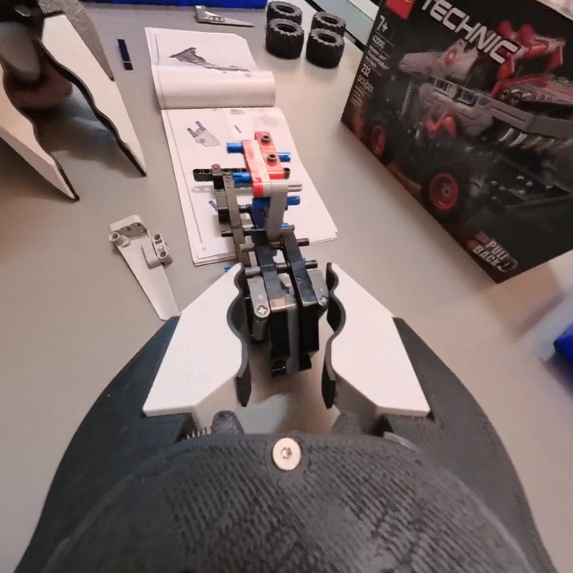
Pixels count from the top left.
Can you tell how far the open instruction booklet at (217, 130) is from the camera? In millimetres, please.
about 255 millimetres

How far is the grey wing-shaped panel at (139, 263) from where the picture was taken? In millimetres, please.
about 179 millimetres

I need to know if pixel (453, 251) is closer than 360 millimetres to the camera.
yes

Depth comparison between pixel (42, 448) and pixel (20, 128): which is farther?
pixel (20, 128)

